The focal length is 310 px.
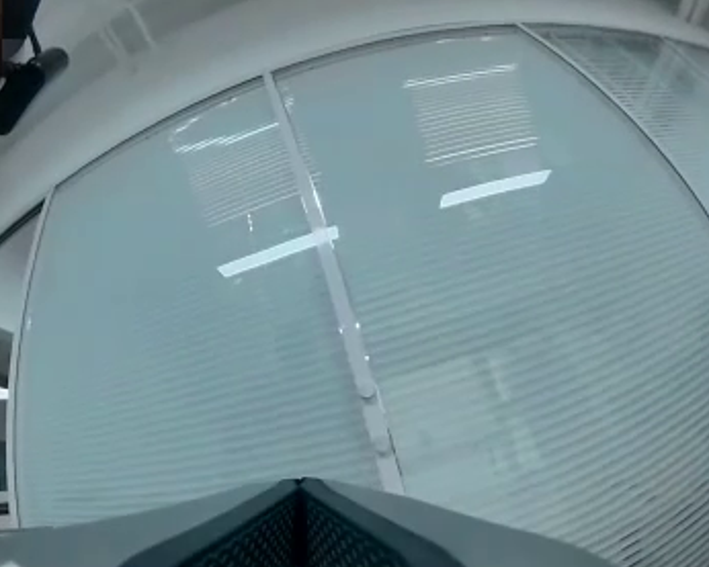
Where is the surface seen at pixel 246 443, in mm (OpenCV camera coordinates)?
(-200, 303, 511)

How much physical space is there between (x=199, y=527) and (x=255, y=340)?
57.7cm

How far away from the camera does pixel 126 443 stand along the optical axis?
0.518 m

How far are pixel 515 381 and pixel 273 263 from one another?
1.791ft

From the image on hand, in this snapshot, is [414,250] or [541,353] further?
[414,250]

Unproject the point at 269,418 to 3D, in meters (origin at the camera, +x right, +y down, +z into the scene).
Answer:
(-0.158, 0.255, 0.529)

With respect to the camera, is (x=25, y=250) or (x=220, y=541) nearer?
(x=220, y=541)

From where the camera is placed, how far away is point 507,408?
0.496 m

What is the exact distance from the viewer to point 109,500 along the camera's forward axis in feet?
1.496

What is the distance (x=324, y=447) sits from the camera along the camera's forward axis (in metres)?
0.499

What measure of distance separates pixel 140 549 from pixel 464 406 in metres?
0.546

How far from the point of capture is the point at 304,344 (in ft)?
1.932

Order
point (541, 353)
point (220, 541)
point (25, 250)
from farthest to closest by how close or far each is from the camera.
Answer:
point (25, 250) > point (541, 353) > point (220, 541)

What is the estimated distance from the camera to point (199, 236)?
0.744 meters

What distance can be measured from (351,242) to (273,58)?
99.2cm

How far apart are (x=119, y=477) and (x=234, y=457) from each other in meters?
0.310

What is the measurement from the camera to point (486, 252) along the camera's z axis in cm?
63.3

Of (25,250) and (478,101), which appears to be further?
(25,250)

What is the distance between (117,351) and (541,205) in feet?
3.528

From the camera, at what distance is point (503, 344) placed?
547 mm

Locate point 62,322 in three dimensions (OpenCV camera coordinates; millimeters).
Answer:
(-873, 88, 681)

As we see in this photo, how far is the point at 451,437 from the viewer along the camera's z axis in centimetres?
48.5

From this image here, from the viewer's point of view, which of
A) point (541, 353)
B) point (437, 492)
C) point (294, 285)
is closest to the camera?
point (437, 492)
